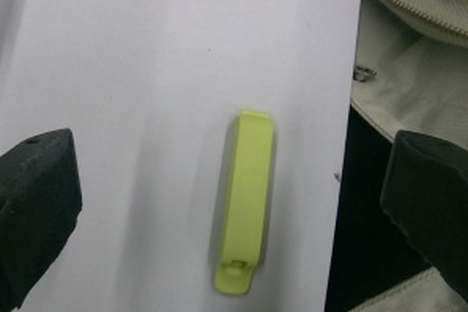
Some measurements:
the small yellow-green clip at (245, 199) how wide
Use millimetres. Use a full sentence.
The small yellow-green clip at (245, 199) is roughly 15 millimetres across.
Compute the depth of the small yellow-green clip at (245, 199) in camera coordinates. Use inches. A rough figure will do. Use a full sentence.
The distance between the lens and the small yellow-green clip at (245, 199) is 5 inches.
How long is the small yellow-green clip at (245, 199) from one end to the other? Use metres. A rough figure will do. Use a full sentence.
The span of the small yellow-green clip at (245, 199) along its longest direction is 0.07 metres.
